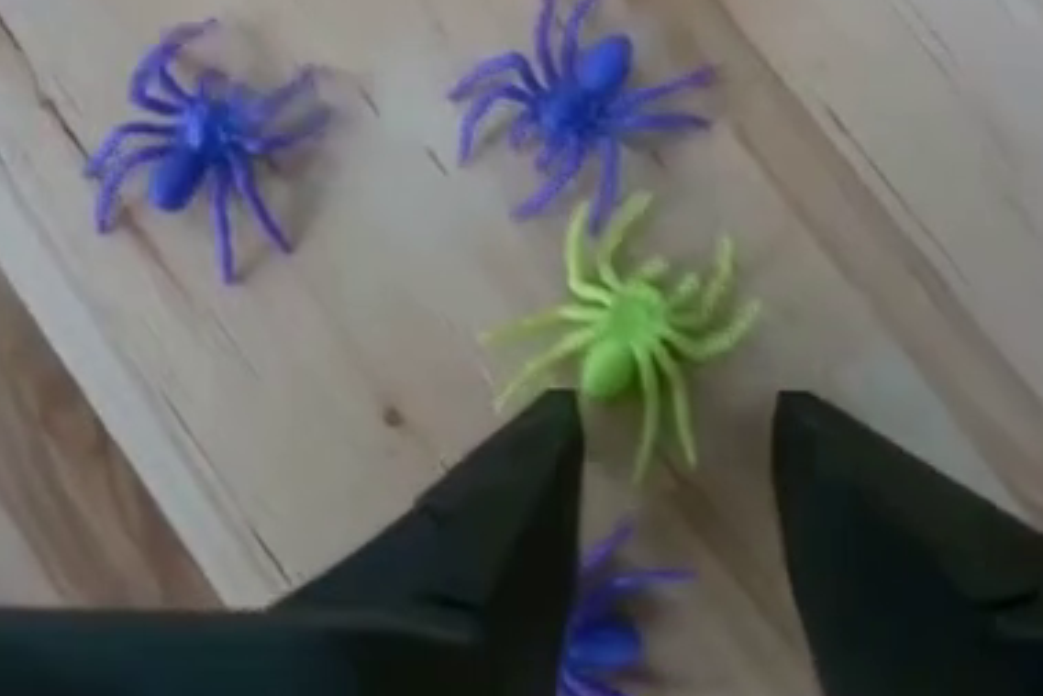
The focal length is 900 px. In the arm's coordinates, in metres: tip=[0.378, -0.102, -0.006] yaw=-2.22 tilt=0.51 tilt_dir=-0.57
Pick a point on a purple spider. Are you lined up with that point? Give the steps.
Purple spider: pixel (210, 136)
Where the gripper would land: (686, 437)
Offset right in the picture ≈ -0.062 m
Offset up in the picture ≈ 0.039 m
Picture right, in the arm's axes = (cos(yaw), sin(yaw)) = (cos(-2.22), sin(-2.22)) = (-0.605, -0.797)
Picture up, in the arm's axes = (-sin(yaw), cos(yaw)) = (0.797, -0.605)
Move = offset right × picture right + offset up × picture up = -0.062 × (-0.605, -0.797) + 0.039 × (0.797, -0.605) = (0.069, 0.026) m
New position = tip + move = (0.378, -0.102) + (0.069, 0.026) = (0.447, -0.076) m
Length of the move = √(0.069² + 0.026²) = 0.074 m
Lined up (within 0.02 m)? 0.074 ≥ 0.02, so no
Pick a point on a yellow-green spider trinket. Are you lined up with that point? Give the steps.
Yellow-green spider trinket: pixel (650, 328)
Where the gripper would land: (686, 437)
Offset right in the picture ≈ -0.004 m
Offset up in the picture ≈ 0.014 m
Picture right, in the arm's axes = (cos(yaw), sin(yaw)) = (cos(-2.22), sin(-2.22)) = (-0.605, -0.797)
Picture up, in the arm's axes = (-sin(yaw), cos(yaw)) = (0.797, -0.605)
Move = offset right × picture right + offset up × picture up = -0.004 × (-0.605, -0.797) + 0.014 × (0.797, -0.605) = (0.014, -0.005) m
New position = tip + move = (0.378, -0.102) + (0.014, -0.005) = (0.392, -0.107) m
Length of the move = √(0.014² + (-0.005)²) = 0.015 m
Lined up (within 0.02 m)? 0.015 < 0.02, so yes
